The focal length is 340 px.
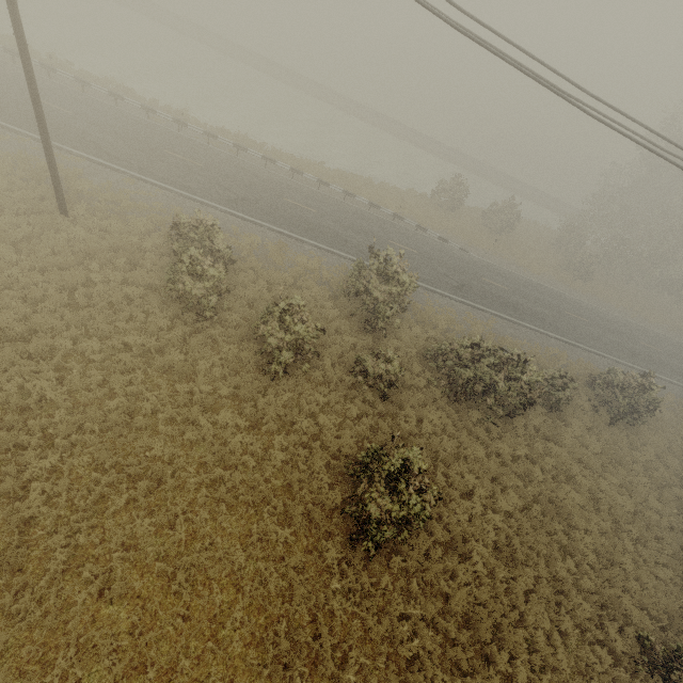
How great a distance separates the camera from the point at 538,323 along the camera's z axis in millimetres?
23203

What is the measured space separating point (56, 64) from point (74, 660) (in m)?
32.2

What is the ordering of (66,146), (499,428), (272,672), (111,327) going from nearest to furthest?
(272,672)
(111,327)
(499,428)
(66,146)

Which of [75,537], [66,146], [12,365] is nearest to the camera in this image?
[75,537]

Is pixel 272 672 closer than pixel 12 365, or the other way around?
pixel 272 672

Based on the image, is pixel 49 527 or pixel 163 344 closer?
pixel 49 527

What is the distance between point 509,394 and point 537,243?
91.1ft

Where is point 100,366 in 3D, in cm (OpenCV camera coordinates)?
(-767, 80, 1089)

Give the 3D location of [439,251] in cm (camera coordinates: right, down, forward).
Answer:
(719, -664, 2514)

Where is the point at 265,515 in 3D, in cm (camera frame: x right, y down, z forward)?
(-209, 479, 938)

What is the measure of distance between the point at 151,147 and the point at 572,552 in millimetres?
28337

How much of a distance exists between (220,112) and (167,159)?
46.9 feet

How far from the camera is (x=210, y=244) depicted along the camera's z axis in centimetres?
1404

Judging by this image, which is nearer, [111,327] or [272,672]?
[272,672]

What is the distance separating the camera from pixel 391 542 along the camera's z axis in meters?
10.4

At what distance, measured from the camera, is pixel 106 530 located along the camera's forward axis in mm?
8211

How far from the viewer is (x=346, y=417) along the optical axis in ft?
42.5

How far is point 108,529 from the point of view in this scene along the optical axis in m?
8.29

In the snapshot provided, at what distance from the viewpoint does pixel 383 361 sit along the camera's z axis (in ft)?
43.6

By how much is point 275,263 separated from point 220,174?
8.21m
